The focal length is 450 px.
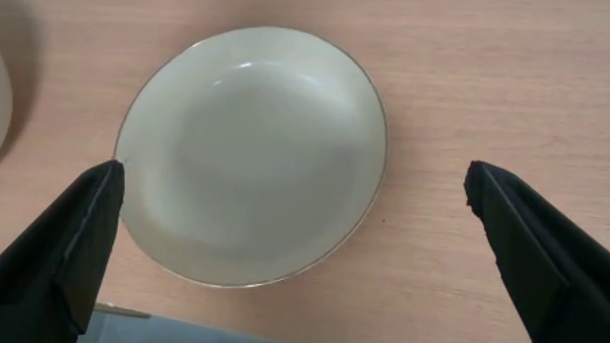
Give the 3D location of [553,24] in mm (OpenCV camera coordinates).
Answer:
(132, -79, 253)

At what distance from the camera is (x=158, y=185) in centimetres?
24.8

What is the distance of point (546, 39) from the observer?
9.85 inches

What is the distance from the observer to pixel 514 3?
26.2 cm

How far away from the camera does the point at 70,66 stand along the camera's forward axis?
1.038 feet

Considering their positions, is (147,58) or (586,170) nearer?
(586,170)

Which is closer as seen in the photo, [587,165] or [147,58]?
[587,165]

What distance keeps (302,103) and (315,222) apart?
73 mm

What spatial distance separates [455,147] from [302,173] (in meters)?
0.080

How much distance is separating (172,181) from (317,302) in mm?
106

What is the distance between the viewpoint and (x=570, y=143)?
226 millimetres

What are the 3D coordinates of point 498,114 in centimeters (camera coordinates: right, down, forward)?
(9.9, -2.9, 24.0)

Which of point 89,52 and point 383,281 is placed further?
point 89,52

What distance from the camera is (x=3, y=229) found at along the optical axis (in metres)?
0.266

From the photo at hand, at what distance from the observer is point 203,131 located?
26.4cm

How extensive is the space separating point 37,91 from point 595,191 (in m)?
0.348

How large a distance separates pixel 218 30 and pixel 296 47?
0.234ft

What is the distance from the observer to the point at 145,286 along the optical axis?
23.1 cm

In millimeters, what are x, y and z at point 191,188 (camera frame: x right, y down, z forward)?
(-65, 10, 251)

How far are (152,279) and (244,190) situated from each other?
69 millimetres

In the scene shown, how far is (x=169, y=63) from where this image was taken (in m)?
0.262
